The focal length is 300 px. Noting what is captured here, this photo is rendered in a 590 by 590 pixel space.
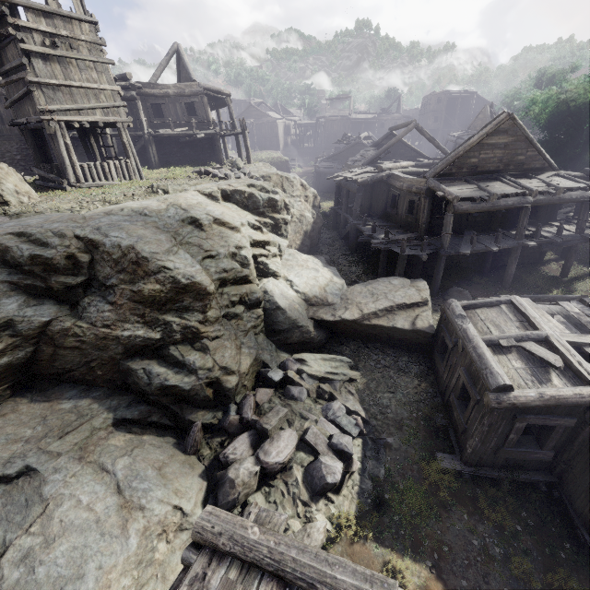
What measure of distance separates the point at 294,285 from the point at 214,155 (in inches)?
660

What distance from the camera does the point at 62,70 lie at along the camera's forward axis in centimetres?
1243

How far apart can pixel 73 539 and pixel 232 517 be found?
186 inches

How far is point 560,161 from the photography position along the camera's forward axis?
25.4 meters

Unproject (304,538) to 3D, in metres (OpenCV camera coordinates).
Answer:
(0.22, 5.60, 6.78)

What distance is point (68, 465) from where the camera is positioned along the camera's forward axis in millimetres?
7160

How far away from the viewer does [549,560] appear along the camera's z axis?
6848mm

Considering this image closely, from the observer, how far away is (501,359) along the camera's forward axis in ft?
28.3

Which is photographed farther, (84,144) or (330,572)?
(84,144)

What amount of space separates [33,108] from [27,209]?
6257 mm

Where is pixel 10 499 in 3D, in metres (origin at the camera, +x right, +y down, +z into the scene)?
(-6.42, 4.61, 6.66)

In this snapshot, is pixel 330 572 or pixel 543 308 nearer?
pixel 330 572

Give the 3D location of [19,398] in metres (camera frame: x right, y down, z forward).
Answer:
(-7.33, 2.76, 7.86)

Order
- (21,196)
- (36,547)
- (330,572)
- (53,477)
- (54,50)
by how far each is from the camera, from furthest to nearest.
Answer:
(54,50) → (21,196) → (53,477) → (36,547) → (330,572)

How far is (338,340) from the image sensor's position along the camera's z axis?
44.7ft

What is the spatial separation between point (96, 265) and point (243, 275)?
15.6 feet

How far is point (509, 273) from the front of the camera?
1711cm

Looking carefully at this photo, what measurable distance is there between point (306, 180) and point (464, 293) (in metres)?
33.3

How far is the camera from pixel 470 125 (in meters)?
41.9

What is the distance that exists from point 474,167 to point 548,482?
15486 mm

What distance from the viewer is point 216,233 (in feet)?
37.5

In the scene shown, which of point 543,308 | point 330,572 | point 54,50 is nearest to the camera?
point 330,572

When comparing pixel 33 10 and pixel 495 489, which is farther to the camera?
pixel 33 10
